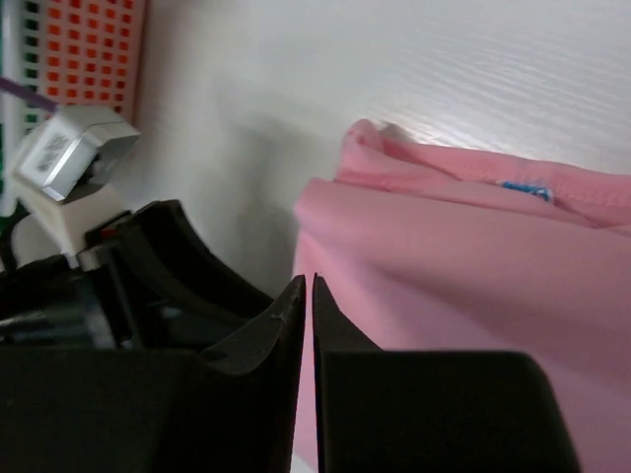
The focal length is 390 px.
Q: Looking at this photo, is pixel x=218, y=33 or pixel x=392, y=327 farther from where the picture was taken?
A: Pixel x=218, y=33 is deeper.
Q: How far is the pink cloth @ x=473, y=286 away from pixel x=324, y=260 in millimetres?
A: Looks like 69 millimeters.
Q: So is the pink cloth @ x=473, y=286 further from the camera than 300 millimeters, would you say? (Y/N)
A: N.
Q: Measure the straight-line distance from pixel x=218, y=33 to pixel x=315, y=191. Give it in millimetres.
A: That's roughly 171 millimeters.
Q: Estimate how far from the lens pixel x=481, y=63 is. Give it in millimetres.
A: Estimated at 172 millimeters.
